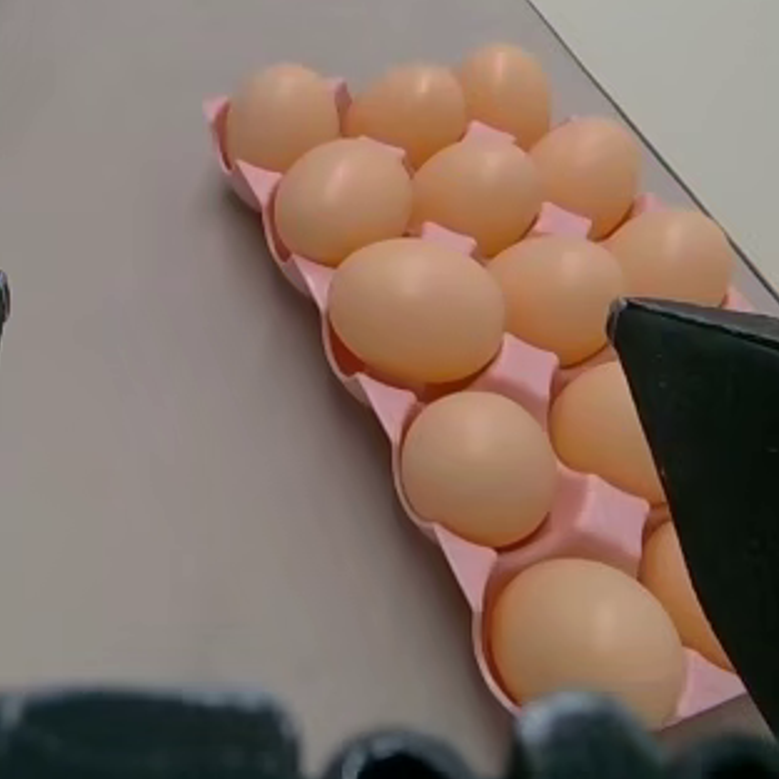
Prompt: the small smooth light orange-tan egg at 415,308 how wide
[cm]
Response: About 5 cm.

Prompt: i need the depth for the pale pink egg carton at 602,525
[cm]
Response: Roughly 24 cm from the viewpoint.

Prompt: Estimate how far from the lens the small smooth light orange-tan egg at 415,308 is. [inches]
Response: 10 in, roughly.

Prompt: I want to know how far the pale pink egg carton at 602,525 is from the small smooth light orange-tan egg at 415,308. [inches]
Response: Just about 3 in.

